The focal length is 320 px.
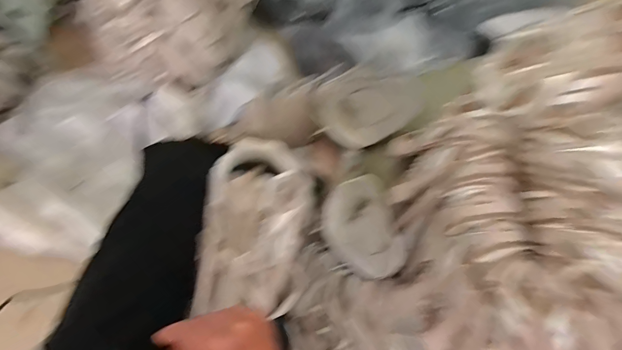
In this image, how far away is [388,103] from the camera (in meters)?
0.783

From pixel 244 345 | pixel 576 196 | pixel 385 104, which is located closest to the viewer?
pixel 244 345

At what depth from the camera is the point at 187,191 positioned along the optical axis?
1.434 feet

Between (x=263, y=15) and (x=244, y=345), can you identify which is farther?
(x=263, y=15)

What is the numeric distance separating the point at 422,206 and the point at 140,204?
1.438 feet

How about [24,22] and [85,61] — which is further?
[24,22]

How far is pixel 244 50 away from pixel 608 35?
0.818 metres

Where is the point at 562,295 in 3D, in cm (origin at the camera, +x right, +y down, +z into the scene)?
(32.2, 15.4, 40.6)

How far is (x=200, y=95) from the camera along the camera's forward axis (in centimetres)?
89.7

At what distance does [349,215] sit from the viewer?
74.0 centimetres

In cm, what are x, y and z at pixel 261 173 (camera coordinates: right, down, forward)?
(-6.8, -0.2, 43.1)

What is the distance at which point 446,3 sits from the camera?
0.975 m

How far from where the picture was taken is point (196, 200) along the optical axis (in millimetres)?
450

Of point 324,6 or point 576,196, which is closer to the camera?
point 576,196

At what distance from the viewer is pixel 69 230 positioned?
65.6cm

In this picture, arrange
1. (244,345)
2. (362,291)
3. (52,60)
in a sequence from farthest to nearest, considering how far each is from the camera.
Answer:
(52,60)
(362,291)
(244,345)

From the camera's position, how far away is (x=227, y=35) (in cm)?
74.7

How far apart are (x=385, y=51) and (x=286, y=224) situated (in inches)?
27.49

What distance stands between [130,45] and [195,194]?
0.521 m

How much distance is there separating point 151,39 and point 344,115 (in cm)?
48.6

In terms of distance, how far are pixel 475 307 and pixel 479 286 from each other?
0.032 meters

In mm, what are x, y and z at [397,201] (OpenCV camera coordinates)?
(163, 50, 594)

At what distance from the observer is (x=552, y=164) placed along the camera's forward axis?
47.0 cm
